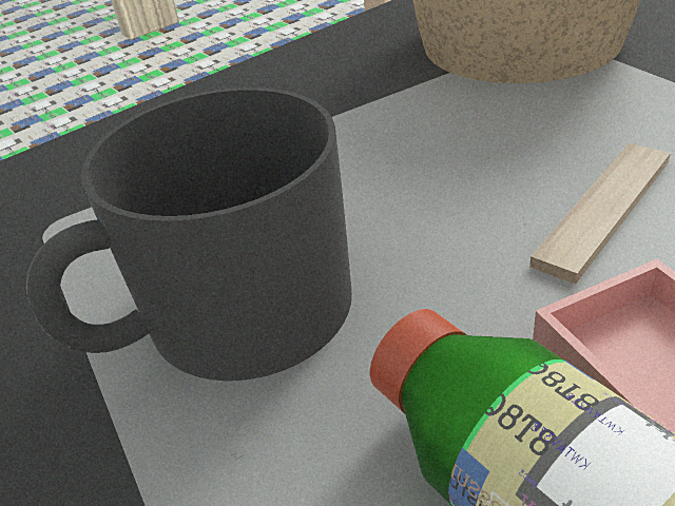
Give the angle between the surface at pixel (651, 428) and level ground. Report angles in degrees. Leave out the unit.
31
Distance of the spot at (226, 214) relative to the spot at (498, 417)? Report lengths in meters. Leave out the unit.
0.093
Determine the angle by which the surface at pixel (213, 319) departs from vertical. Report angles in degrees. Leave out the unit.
1
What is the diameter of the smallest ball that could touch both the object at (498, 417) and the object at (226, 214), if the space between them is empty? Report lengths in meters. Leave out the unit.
0.038
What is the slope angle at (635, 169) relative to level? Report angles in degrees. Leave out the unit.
0
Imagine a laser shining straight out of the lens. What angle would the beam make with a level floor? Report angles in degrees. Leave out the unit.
39
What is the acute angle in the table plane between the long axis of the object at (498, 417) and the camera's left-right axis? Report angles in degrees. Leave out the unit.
52
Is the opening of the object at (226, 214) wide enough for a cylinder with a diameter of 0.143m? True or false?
False
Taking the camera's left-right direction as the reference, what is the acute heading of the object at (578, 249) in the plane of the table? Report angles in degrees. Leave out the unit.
51
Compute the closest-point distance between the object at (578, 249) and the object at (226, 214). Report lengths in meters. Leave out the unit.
0.072
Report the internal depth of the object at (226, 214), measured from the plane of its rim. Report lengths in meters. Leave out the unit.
0.068
